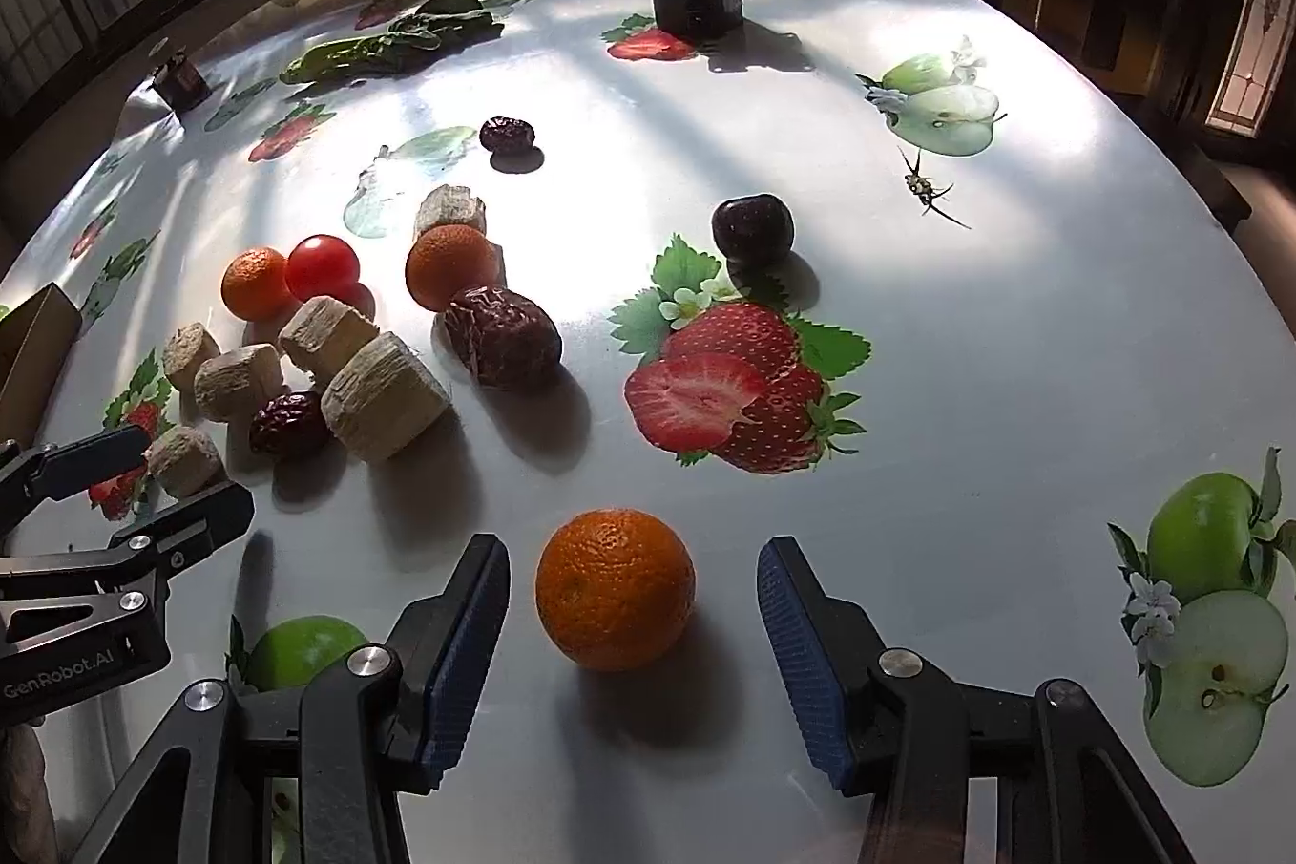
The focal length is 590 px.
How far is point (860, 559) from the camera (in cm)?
13.4
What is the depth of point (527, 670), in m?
0.131
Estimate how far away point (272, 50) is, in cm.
50.7
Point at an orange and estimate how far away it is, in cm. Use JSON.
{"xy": [615, 587], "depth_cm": 11.1}
